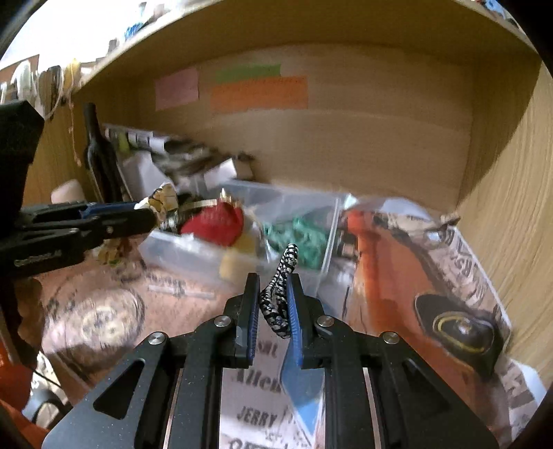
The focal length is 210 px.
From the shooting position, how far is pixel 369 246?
1.030ft

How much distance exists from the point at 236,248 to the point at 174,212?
112 mm

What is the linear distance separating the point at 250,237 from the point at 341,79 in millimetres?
301

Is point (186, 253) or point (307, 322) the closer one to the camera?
point (307, 322)

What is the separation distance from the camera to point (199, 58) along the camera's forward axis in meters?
0.324

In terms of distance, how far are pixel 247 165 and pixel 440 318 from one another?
1.405 ft

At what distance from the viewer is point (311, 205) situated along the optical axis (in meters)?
0.323

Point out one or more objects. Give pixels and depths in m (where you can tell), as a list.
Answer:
- dark bottle (100, 155): 0.286 m
- bin (194, 251): 0.220 m
- black-and-white braided hair tie (278, 294)
- red pouch (212, 222): 0.252 m
- scrunchie (164, 202): 0.145 m

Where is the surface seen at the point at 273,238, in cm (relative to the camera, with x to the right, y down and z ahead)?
(0.3, 1.0, 24.8)

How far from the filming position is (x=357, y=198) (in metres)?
0.384

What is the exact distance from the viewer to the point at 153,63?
0.291 meters

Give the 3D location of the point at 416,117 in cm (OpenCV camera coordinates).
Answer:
(24.7, -19.0, 26.4)

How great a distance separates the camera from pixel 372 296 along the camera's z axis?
0.232 m

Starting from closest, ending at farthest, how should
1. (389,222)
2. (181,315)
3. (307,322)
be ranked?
(307,322)
(181,315)
(389,222)

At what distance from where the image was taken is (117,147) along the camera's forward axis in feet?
1.092

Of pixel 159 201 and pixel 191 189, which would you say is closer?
pixel 159 201

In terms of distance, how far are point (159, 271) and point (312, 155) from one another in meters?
0.328

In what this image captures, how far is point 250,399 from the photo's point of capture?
0.447ft
